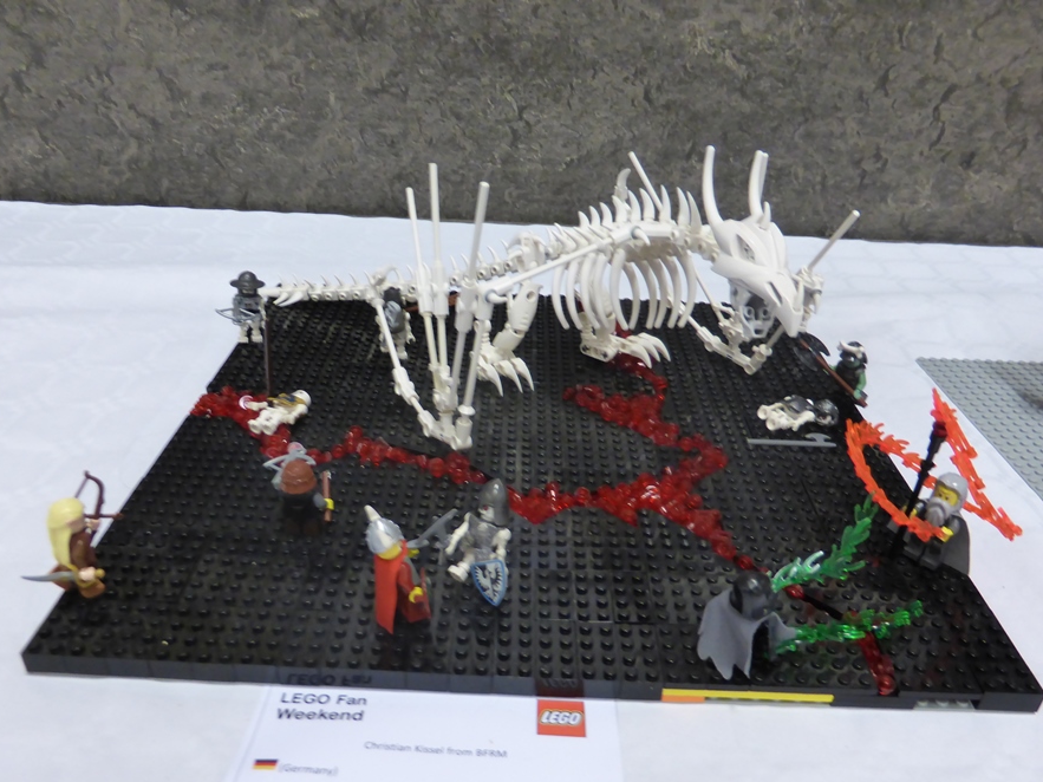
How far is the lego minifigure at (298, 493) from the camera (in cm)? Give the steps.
Opposite edges: (288, 444), (320, 529)
Physical size ≈ 4.1 cm
Size in the image = √((320 − 288)² + (529 − 444)²) = 91 px
Focal length ≈ 840 px
Distance = focal length × physical size ÷ size in the image = 840 × 4.1 ÷ 91 = 37.8 cm
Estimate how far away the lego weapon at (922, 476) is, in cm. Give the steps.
Opposite edges: (942, 423), (896, 554)
Physical size ≈ 6.0 cm
Size in the image = √((942 − 896)² + (554 − 423)²) = 139 px
Distance = focal length × physical size ÷ size in the image = 840 × 6.0 ÷ 139 = 36.3 cm
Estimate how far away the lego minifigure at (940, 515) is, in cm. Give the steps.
Opposite edges: (954, 472), (954, 570)
Physical size ≈ 4.3 cm
Size in the image = 570 − 472 = 98 px
Distance = focal length × physical size ÷ size in the image = 840 × 4.3 ÷ 98 = 36.9 cm
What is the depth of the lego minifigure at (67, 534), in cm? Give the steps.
Opposite edges: (96, 477), (63, 589)
Physical size ≈ 4.7 cm
Size in the image = √((96 − 63)² + (589 − 477)²) = 117 px
Distance = focal length × physical size ÷ size in the image = 840 × 4.7 ÷ 117 = 33.7 cm
